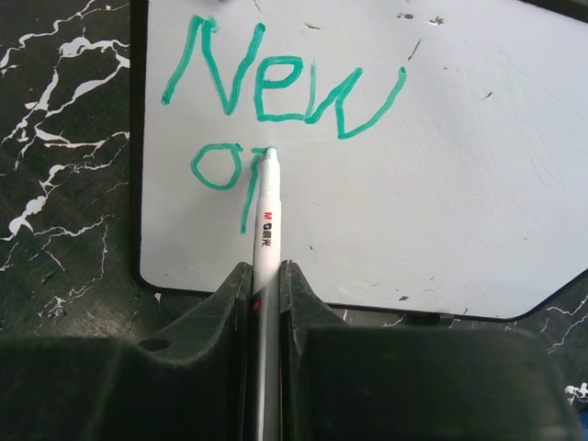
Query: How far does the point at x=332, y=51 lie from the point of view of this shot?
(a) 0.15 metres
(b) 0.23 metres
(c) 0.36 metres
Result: a
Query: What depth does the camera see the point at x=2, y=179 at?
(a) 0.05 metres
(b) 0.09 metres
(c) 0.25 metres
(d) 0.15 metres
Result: c
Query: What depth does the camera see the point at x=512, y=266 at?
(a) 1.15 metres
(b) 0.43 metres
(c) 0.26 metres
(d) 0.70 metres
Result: c
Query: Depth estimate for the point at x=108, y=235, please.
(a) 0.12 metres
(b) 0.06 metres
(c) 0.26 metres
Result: c
